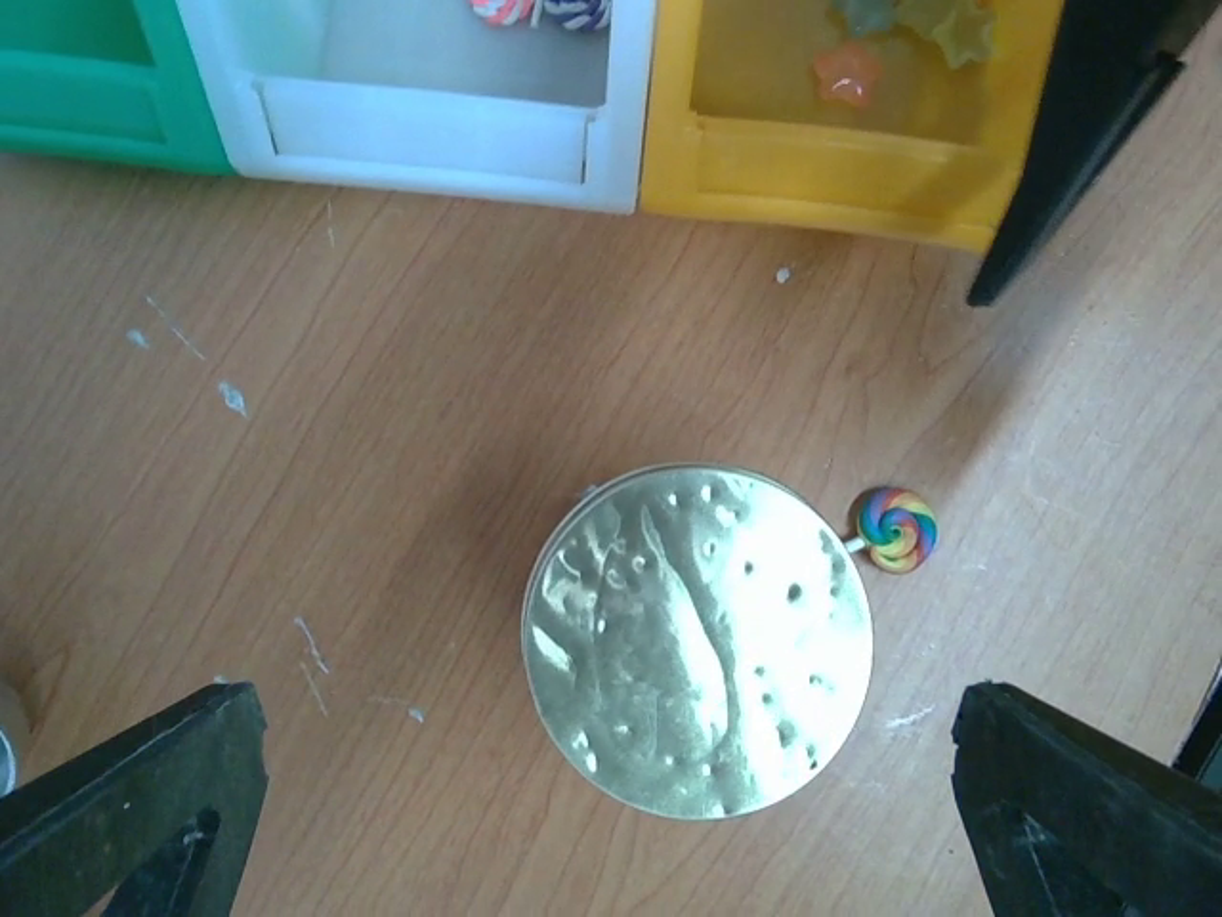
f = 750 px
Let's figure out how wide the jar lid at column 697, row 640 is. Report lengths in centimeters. 8.2 cm
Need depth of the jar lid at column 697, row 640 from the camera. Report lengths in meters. 0.174 m
